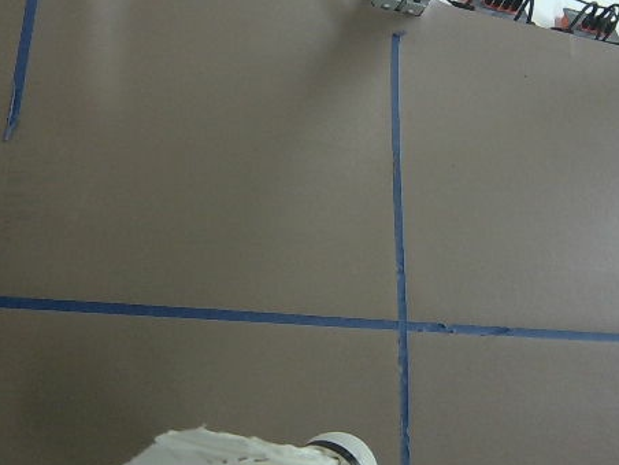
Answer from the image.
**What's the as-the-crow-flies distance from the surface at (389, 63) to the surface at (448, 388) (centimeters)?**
36.6 cm

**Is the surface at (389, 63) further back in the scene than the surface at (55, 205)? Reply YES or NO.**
YES

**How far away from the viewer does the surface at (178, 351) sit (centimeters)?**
59.3 cm

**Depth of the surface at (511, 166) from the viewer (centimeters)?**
76.0 cm

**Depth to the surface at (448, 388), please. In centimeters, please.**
66.8 cm

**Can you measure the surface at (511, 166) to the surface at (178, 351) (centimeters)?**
43.7 cm

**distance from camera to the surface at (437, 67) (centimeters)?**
76.0 cm

